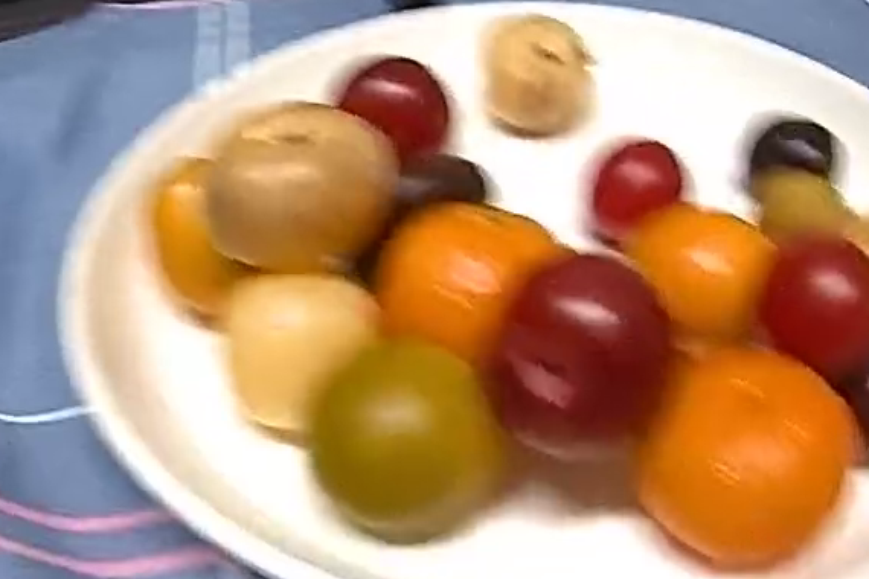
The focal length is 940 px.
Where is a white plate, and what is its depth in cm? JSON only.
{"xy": [543, 576], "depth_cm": 18.9}
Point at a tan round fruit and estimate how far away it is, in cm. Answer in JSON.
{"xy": [305, 177], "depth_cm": 19.6}
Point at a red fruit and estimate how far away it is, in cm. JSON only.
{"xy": [577, 369], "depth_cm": 16.6}
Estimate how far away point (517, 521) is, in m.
0.199
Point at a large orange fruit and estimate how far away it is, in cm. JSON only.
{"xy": [746, 459], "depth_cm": 16.8}
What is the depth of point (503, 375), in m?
0.173
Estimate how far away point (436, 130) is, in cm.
26.9
